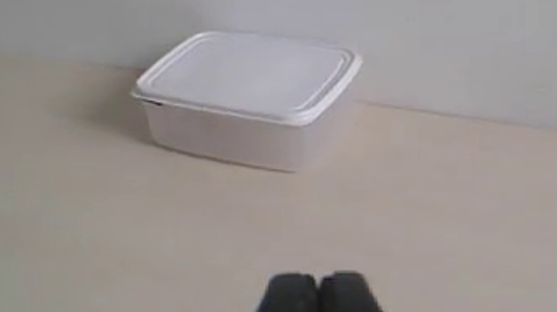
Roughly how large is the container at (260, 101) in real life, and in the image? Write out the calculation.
Real size ≈ 18.6 cm
Edge pixels: (140, 80), (345, 114)
Size in pixels = √((345 − 140)² + (114 − 80)²) = 208 px
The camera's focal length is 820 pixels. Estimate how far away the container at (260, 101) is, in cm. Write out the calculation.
Distance from the camera = focal length × real size / size in pixels = 820 × 18.6 / 208 = 73.3 cm
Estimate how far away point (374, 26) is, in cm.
73.4
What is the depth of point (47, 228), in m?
0.669
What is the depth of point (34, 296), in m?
0.604
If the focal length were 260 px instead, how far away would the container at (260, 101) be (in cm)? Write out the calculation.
Distance from the camera = focal length × real size / size in pixels = 260 × 18.6 / 208 = 23.2 cm
